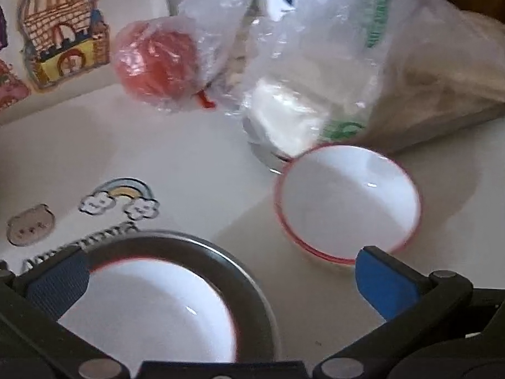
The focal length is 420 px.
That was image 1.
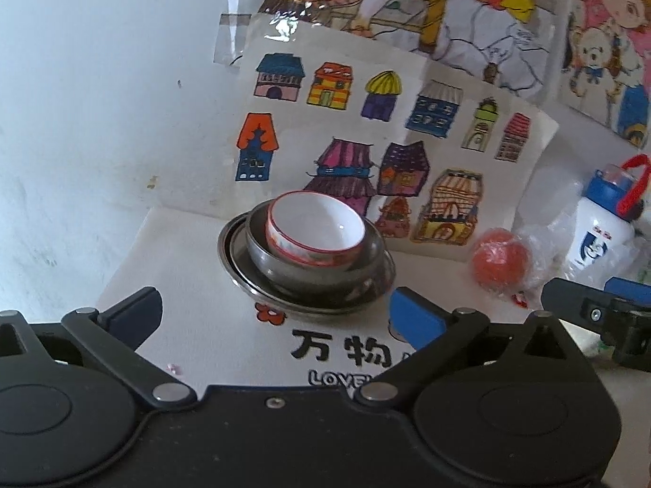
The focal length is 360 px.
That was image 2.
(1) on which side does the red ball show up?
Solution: Right.
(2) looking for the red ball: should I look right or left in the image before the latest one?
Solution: Left.
